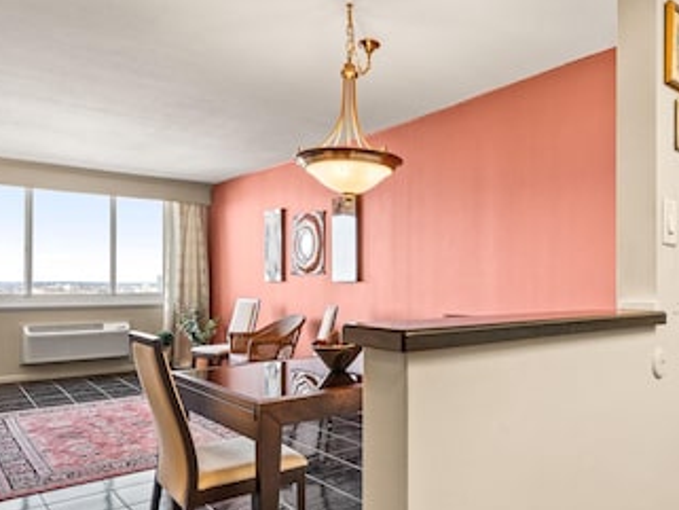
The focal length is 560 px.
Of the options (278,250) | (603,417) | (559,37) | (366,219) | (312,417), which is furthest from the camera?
(278,250)

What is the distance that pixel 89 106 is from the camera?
4362 millimetres

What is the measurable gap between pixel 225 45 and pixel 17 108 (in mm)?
2135

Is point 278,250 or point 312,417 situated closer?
point 312,417

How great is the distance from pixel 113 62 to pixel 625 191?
2.98m

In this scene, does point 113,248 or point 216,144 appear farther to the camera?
point 113,248

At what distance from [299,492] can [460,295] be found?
213cm

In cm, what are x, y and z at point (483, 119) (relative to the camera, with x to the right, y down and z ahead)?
(99, -90, 375)

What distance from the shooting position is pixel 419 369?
85 centimetres

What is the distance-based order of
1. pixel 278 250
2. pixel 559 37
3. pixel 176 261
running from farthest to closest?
pixel 176 261 → pixel 278 250 → pixel 559 37

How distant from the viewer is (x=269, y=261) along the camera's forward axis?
6.22m

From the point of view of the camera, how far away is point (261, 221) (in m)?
6.50

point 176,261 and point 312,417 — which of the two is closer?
point 312,417

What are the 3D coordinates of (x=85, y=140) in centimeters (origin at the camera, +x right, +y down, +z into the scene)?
(-212, -95, 537)

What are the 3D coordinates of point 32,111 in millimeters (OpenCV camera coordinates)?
(-2132, -1000, 4526)

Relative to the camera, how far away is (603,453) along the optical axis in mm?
1162

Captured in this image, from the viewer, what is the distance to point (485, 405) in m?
0.94

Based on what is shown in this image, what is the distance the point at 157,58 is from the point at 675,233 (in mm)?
2889

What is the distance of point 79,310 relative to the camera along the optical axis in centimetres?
679

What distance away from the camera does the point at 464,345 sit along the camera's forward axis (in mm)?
907

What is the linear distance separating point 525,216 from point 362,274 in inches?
71.0

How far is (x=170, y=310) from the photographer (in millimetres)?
7222

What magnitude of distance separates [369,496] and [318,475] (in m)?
2.35
